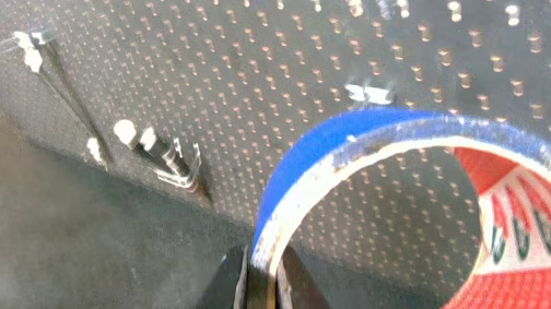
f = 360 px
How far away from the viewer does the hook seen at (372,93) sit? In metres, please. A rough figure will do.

Around 0.24 metres

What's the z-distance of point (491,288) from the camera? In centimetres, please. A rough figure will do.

Around 11 centimetres

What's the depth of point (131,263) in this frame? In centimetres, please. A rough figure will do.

Around 44 centimetres

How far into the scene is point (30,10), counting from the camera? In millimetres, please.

Around 355 millimetres

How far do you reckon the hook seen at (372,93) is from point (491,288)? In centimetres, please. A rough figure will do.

Around 15 centimetres

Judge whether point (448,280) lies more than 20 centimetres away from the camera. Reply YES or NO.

YES

